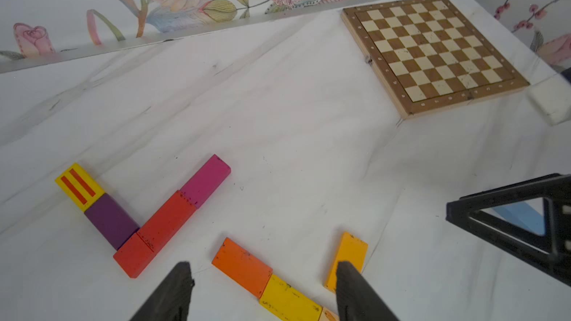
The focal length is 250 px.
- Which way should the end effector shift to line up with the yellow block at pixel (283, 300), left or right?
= right
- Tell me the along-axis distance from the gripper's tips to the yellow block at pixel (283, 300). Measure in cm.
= 8.7
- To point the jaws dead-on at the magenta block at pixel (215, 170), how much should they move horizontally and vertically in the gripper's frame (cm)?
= 6.1 to the left and 8.3 down
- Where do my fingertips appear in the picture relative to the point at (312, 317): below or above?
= above
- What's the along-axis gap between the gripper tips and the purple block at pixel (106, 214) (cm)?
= 14.6
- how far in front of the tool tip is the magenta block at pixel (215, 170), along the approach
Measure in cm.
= 19.3
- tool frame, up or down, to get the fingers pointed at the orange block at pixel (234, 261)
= down
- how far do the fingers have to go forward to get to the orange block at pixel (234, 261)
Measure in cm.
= 11.3
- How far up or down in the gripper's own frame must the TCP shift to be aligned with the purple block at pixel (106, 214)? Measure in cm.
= 10.6 down
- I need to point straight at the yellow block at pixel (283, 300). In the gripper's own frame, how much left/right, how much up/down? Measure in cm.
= 1.9 to the right and 15.8 down
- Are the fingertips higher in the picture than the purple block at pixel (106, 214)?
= no
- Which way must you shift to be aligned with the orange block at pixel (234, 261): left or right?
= left
